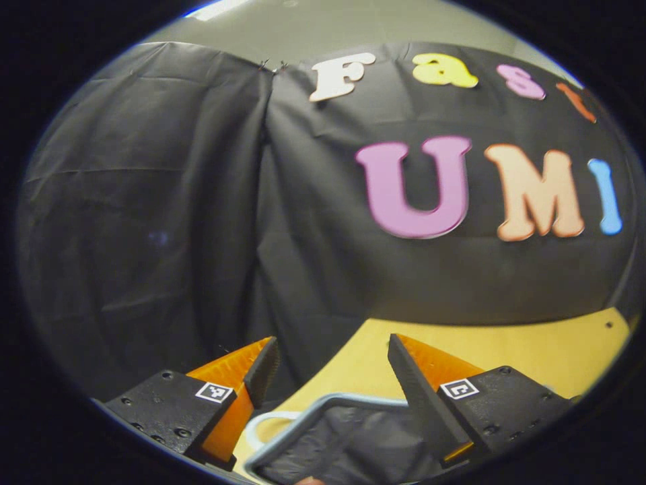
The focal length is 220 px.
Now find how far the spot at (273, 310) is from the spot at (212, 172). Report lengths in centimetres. About 59.5 centimetres
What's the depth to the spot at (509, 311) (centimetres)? About 42.7 centimetres
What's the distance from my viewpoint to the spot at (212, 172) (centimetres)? About 57.9 centimetres
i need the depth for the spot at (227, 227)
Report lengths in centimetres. About 65.0 centimetres
